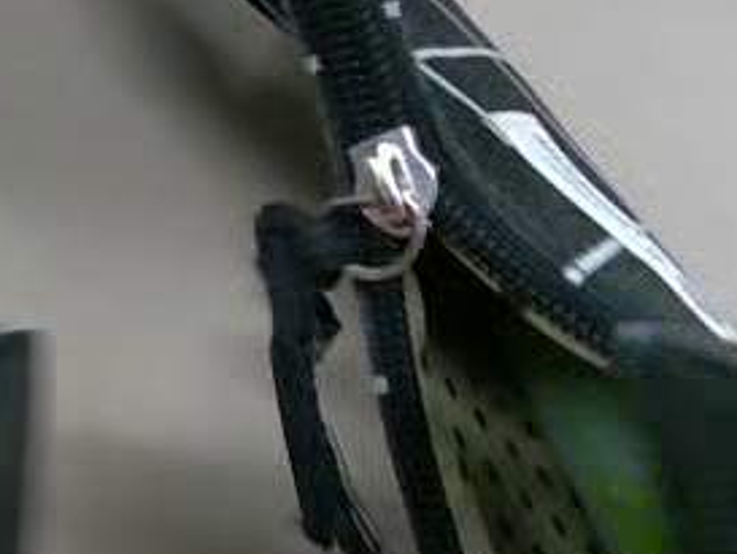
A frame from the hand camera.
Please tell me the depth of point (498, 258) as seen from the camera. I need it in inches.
4.9
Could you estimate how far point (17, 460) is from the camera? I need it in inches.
3.4
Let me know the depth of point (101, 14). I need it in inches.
8.8
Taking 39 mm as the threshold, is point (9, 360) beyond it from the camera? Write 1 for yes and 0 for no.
1
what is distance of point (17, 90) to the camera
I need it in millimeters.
209
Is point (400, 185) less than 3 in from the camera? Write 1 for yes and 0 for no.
0
